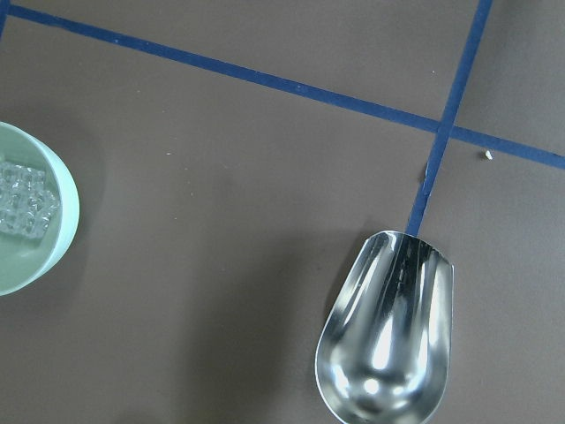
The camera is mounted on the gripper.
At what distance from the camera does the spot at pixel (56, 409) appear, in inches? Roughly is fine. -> 14
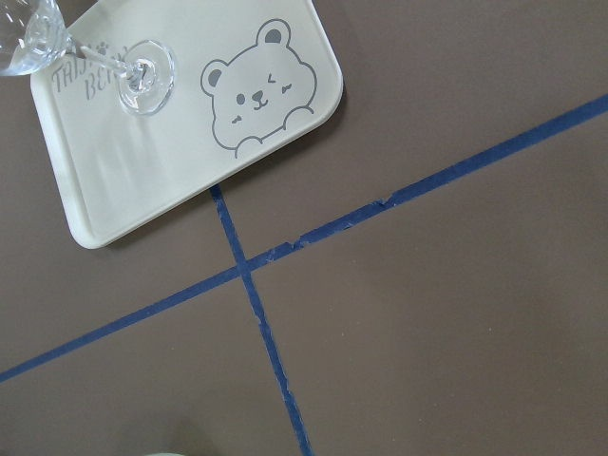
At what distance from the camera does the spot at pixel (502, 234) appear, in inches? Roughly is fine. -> 11
